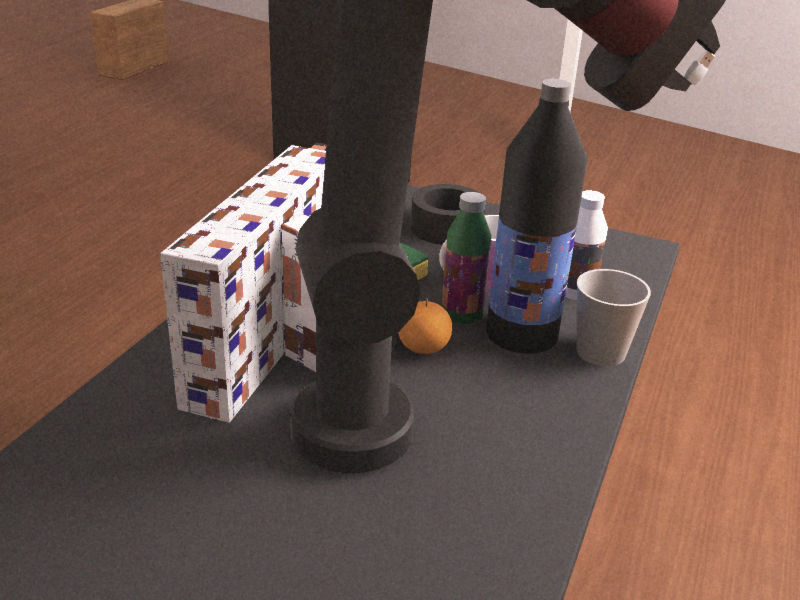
Operator: Can you tell me which is farther away, the plug at [699, 67] or the bottle at [467, 261]?
Robot: the bottle
Operator: How far does the camera sit from the box at [235, 286]? Measure in metres.
Robot: ~0.85 m
Operator: How far do you reckon the plug at [699, 67] is from the cup at [605, 320]? Measure in metres.
Robot: ~0.31 m
Operator: Does the cup at [605, 320] or point [364, 75] sit farther from the camera?
Robot: the cup at [605, 320]
Operator: Compute the depth of point [441, 38] in camera coordinates. Measure in metres.
Robot: ~4.11 m
Operator: How far does point [552, 292] lie from the point of view of this shot? Measure in metres.
Robot: ~1.00 m
Operator: Which of the two, point [222, 68] or point [94, 286], is further from the camera?
Robot: point [222, 68]
Operator: From this vantage point, how far off is point [195, 394]? Measure in metres.
Robot: ~0.90 m
